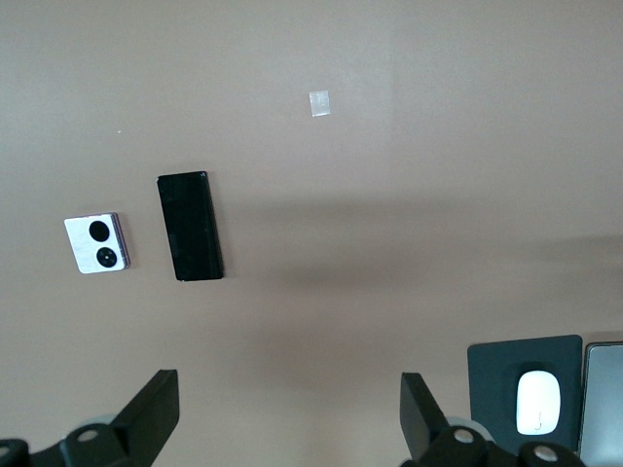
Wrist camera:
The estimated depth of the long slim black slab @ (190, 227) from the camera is 54 centimetres.
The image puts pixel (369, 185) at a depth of 51 centimetres.
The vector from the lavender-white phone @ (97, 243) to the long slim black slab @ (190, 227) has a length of 14 centimetres.
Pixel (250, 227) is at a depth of 54 centimetres.
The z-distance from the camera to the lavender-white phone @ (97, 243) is 55 centimetres.
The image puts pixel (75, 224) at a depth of 55 centimetres.
